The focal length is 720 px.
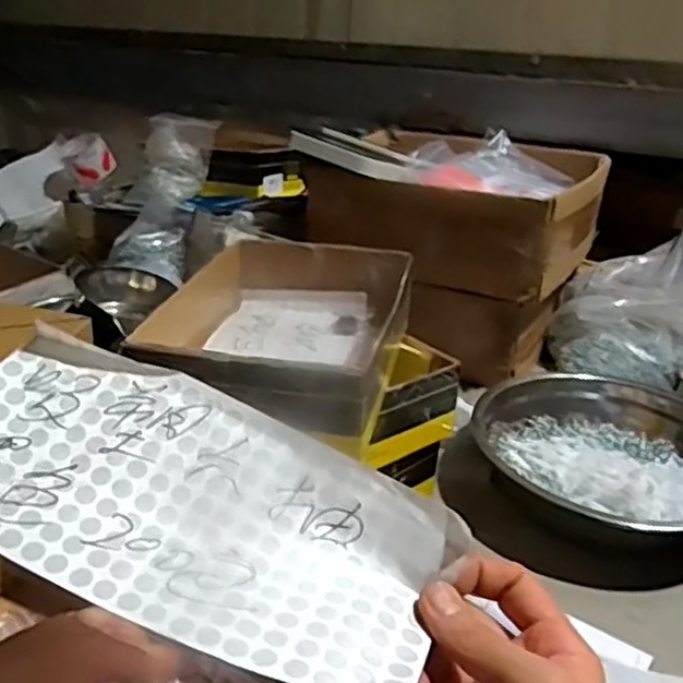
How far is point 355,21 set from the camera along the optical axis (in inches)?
41.07

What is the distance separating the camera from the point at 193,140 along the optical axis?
1057 mm

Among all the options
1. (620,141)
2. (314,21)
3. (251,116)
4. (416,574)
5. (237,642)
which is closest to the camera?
(237,642)

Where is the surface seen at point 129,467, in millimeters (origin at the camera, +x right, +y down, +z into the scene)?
(-101, 60, 334)

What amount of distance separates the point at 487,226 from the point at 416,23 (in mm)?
369

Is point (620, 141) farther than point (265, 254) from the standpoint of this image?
Yes

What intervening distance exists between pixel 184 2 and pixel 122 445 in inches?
42.04

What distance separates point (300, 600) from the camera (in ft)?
0.992

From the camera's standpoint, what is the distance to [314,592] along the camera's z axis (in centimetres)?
30.9

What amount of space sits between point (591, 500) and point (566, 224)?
1.026ft

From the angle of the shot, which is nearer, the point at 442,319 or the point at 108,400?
the point at 108,400

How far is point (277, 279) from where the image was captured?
69.9 cm

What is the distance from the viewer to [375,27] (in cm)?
103.5

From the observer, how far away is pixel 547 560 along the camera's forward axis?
702mm

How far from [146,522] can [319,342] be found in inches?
12.47

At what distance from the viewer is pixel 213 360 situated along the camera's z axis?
0.468m

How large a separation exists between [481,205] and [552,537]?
0.352m

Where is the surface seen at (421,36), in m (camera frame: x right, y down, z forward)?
(0.106, -0.414, 1.012)

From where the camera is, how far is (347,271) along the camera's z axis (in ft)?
2.248

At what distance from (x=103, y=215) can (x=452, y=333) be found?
608 mm

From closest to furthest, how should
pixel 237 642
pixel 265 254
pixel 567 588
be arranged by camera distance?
pixel 237 642
pixel 567 588
pixel 265 254

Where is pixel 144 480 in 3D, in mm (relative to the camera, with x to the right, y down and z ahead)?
(-93, 66, 331)

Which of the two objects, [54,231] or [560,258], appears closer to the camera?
[560,258]
